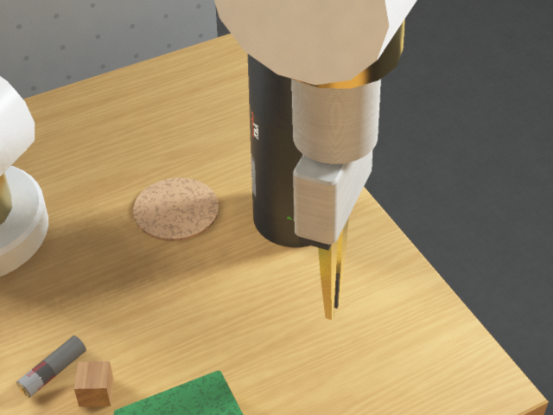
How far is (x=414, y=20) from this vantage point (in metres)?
2.68

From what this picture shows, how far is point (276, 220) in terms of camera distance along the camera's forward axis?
948mm

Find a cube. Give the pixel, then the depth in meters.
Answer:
(93, 384), 0.824 meters

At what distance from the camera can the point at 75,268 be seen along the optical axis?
951mm

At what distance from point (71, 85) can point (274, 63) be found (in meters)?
0.63

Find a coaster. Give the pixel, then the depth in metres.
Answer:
[175, 209], 1.001 metres

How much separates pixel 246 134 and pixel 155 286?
0.23 m

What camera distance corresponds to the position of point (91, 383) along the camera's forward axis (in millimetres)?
825

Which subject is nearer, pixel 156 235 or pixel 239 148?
pixel 156 235

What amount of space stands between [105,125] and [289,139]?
1.027 feet

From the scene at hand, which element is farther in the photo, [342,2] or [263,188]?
[263,188]

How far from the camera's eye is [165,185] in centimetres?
102.6

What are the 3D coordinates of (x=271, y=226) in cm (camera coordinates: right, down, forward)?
(-0.5, 1.8, 95.6)

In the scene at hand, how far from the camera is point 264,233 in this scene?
97.2cm

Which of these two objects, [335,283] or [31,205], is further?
[31,205]

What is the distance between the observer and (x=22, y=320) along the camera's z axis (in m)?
0.91

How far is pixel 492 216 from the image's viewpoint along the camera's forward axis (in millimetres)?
2156

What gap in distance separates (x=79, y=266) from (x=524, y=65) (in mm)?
1845

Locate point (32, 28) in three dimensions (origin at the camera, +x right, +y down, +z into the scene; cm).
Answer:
(-29.3, -21.5, 116.4)
